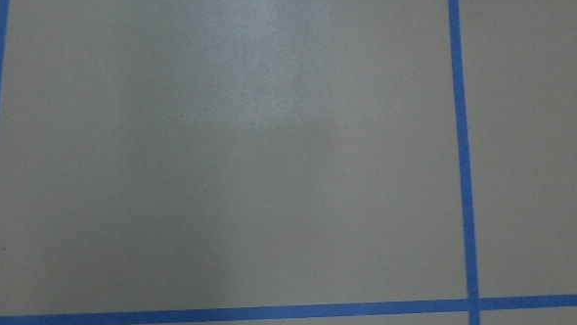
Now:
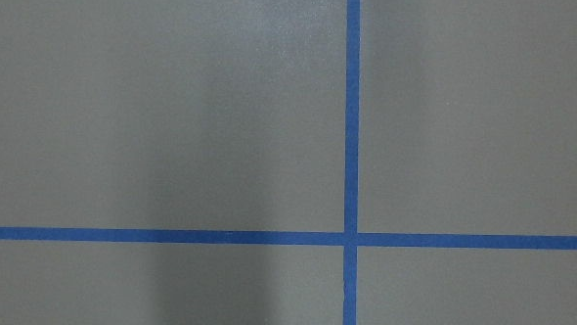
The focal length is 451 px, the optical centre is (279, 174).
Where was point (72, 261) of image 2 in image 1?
out of view
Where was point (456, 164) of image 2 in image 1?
[556, 233]
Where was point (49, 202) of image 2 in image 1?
[185, 284]
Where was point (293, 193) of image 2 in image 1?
[420, 264]
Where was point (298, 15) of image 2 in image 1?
[412, 105]
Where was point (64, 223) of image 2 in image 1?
[201, 305]
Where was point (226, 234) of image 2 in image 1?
[361, 306]
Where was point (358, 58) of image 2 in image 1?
[466, 142]
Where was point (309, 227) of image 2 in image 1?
[437, 296]
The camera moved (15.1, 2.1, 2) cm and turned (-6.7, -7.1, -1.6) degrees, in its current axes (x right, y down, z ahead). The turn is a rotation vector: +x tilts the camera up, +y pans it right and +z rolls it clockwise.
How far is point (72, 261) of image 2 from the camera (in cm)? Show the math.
Match in image 1: out of view, so can't triangulate
Estimated depth ~ 35.5 cm
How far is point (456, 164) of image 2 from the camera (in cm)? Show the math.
Match in image 1: (556, 233)
Lens distortion: small
With the camera's turn undone = (556, 233) rotated by (6.7, 7.1, 1.6) degrees = (635, 192)
Disparity in x = 635 - 456 = 179 px
Pixels from centre = 635 - 279 = 356 px
Depth = (focal length * move right - pixels from centre * move ahead) / disparity = (451 * 15.1 - 356 * 2) / 179 = (6810.1 - 712) / 179 = 6098.1 / 179 = 34.1 cm
